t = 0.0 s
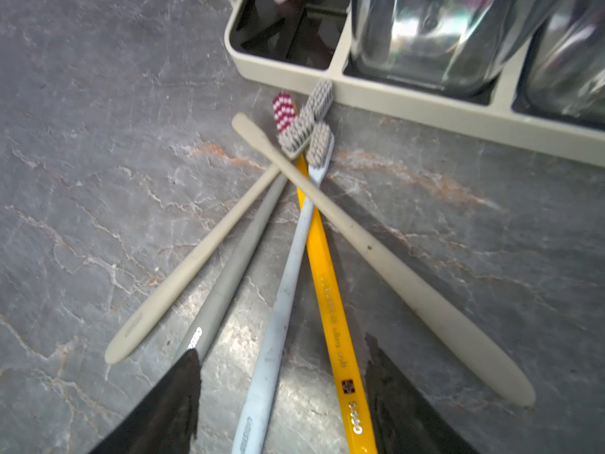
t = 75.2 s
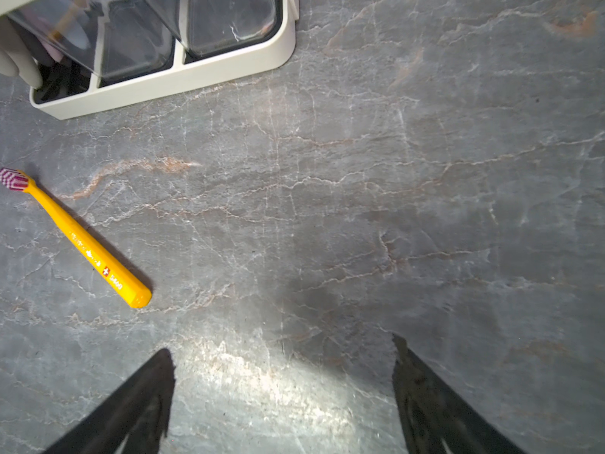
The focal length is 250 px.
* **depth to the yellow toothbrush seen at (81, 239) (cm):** 17.6
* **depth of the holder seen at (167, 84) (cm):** 17.5
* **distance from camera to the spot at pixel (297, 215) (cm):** 15.4
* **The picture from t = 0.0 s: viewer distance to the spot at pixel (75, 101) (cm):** 18.5
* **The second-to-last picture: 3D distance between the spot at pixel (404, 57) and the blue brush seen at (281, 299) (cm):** 12.6
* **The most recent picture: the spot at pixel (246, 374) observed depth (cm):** 14.9
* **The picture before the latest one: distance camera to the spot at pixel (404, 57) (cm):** 12.6
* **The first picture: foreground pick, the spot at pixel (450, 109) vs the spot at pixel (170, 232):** spot at pixel (450, 109)
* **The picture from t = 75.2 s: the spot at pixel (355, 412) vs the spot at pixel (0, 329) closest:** spot at pixel (355, 412)
